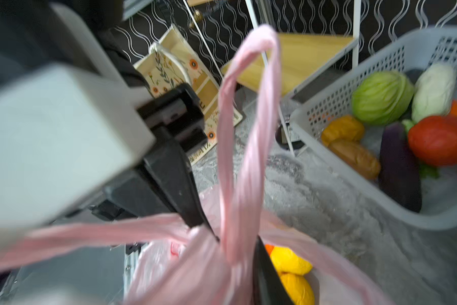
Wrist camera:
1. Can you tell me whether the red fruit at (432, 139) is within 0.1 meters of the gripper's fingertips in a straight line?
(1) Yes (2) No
(2) No
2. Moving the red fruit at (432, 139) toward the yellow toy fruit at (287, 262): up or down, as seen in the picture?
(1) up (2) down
(2) down
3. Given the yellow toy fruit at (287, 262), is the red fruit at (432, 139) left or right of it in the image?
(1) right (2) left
(1) right
